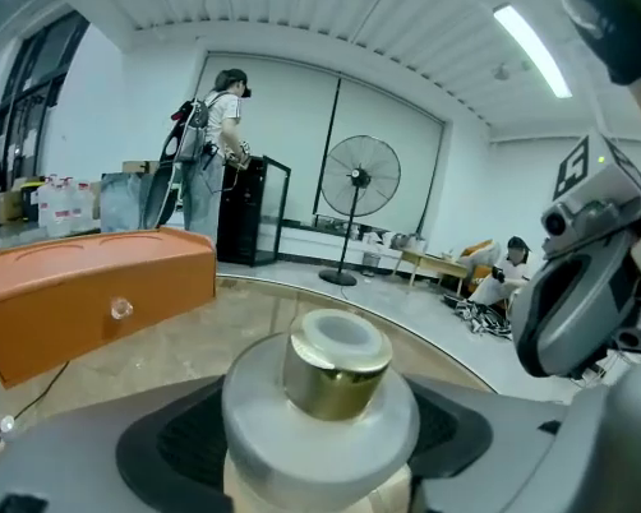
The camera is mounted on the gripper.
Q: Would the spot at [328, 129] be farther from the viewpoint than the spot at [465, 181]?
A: no
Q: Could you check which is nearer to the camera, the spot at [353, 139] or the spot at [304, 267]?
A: The spot at [353, 139].
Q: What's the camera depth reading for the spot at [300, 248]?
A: Roughly 2.35 m.
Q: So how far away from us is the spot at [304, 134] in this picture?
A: About 2.26 m from the camera.
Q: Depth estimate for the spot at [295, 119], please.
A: Roughly 2.18 m from the viewpoint.
